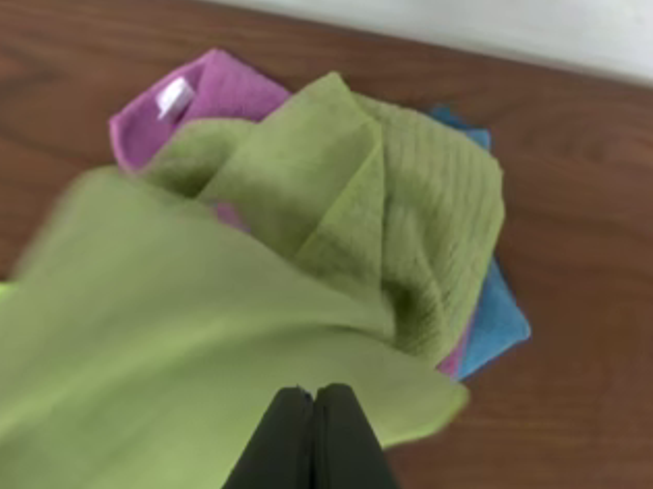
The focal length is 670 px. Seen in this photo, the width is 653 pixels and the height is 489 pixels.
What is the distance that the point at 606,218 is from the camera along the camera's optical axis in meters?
0.424

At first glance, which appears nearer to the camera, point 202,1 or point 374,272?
point 374,272

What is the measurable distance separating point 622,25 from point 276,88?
0.244m

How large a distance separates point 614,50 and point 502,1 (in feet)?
0.332

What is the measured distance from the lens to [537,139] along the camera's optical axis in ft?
1.406

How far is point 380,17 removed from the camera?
0.434 m

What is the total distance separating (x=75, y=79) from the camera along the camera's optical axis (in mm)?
362

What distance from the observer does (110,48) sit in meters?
0.372

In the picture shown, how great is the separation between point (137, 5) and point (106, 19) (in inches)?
0.82

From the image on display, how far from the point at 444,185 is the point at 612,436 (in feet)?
0.586

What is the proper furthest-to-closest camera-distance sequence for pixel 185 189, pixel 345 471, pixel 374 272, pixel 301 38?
1. pixel 301 38
2. pixel 185 189
3. pixel 374 272
4. pixel 345 471

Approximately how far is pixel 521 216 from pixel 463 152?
0.087 meters

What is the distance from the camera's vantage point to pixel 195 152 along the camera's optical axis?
326 mm

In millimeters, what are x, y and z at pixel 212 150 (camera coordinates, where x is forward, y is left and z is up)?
(326, 56, 46)

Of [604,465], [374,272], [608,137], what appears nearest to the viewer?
[374,272]

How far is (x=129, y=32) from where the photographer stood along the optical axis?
378 mm

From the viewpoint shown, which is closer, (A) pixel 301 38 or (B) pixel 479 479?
(B) pixel 479 479

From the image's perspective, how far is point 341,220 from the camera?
0.297 meters

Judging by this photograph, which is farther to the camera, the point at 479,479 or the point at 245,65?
the point at 245,65

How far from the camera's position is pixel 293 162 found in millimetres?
312

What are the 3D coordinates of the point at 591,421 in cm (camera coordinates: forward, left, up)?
(38.1, -14.6, -9.7)

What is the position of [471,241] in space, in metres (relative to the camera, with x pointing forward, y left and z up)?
(0.320, -0.068, 0.002)

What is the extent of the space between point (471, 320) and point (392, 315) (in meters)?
0.049
